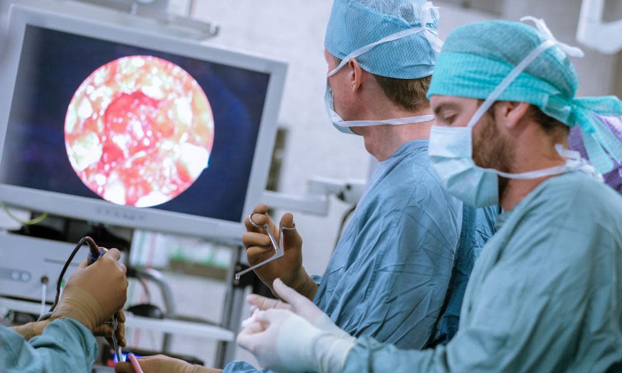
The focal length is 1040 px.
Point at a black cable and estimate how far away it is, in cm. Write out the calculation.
Position in the image: (69, 261)
Edge pixels: (49, 311), (91, 238)
Apparent size = sqrt((91 - 49)^2 + (311 - 238)^2) = 84 px
Actual size: about 12.2 cm
Distance from the camera = focal length * actual size / apparent size = 1040 * 12.2 / 84 = 151.0 cm
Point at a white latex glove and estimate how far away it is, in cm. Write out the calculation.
Position in the image: (295, 307)
Edge pixels: (250, 294), (349, 334)
Apparent size = sqrt((349 - 250)^2 + (334 - 294)^2) = 107 px
Actual size: about 14.1 cm
Distance from the camera = focal length * actual size / apparent size = 1040 * 14.1 / 107 = 137.0 cm
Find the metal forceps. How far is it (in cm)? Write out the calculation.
Position in the image: (275, 245)
Edge pixels: (239, 279), (280, 224)
Apparent size = sqrt((280 - 239)^2 + (279 - 224)^2) = 69 px
Actual size: about 10.5 cm
Distance from the camera = focal length * actual size / apparent size = 1040 * 10.5 / 69 = 158.3 cm
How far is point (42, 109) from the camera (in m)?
1.97
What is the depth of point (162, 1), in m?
2.22
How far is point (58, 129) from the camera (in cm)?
197.5
